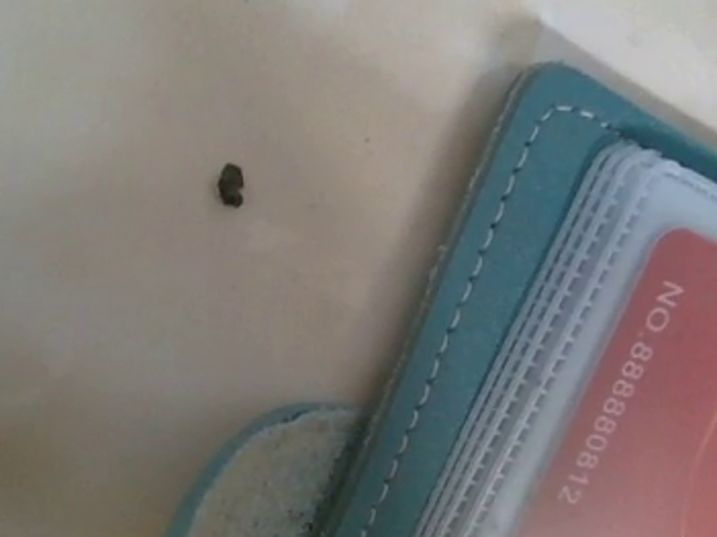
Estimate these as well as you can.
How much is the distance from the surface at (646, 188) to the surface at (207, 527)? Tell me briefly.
Straight line: 58 mm.
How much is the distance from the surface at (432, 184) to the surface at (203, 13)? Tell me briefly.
Straight line: 28 mm.
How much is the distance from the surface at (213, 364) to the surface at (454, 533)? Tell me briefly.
Straight line: 33 mm.
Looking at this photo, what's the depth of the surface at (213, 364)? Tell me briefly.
I'd estimate 82 mm.
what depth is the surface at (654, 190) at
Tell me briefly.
Roughly 84 mm.
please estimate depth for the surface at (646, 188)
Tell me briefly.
Its depth is about 84 mm.
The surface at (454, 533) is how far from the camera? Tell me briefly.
It's about 87 mm away.
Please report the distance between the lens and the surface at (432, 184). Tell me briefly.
87 mm.
